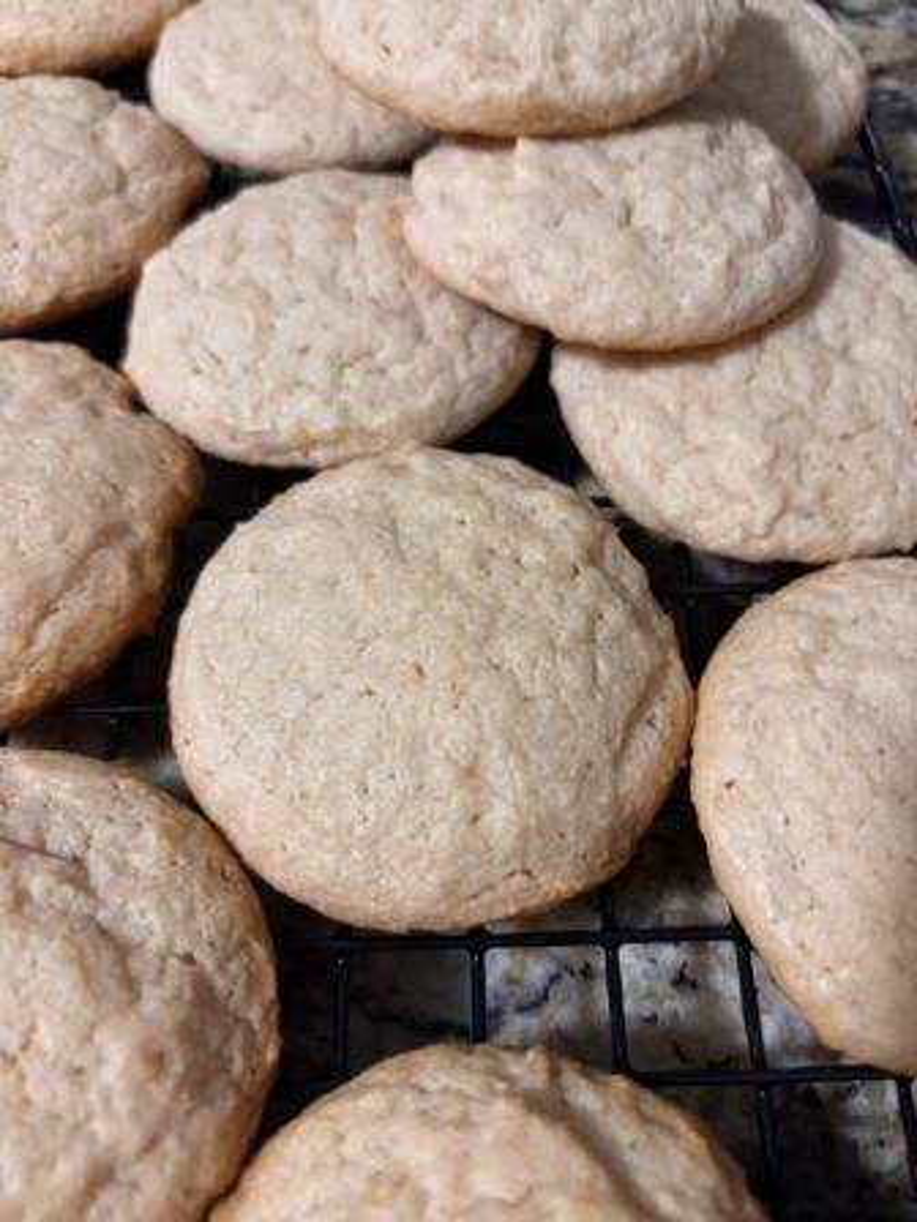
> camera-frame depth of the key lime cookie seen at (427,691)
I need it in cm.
approximately 27.4 cm
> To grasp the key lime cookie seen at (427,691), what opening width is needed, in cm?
approximately 6.9 cm
